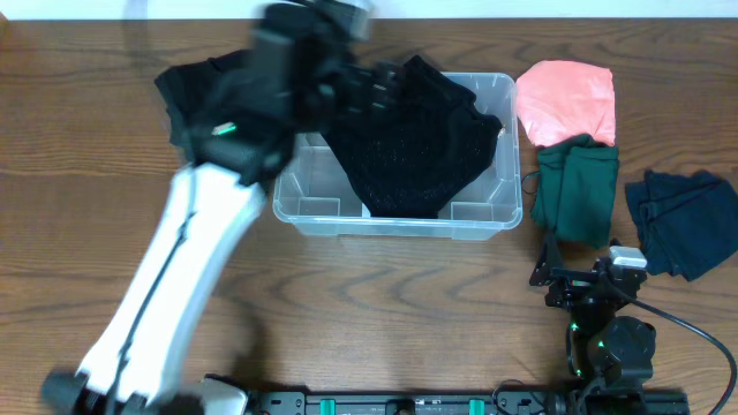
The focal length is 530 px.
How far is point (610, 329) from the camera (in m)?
0.594
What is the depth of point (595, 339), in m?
0.615
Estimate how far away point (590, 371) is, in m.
0.646
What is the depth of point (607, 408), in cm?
61.8
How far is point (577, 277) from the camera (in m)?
0.691
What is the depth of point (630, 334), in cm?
58.9
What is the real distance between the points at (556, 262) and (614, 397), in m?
0.179
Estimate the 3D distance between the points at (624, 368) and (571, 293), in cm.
14.0
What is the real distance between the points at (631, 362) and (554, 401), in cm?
17.2
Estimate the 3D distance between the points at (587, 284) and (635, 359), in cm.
13.1
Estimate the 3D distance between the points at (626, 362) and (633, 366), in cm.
0.8
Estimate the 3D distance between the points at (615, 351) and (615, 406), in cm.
8.8
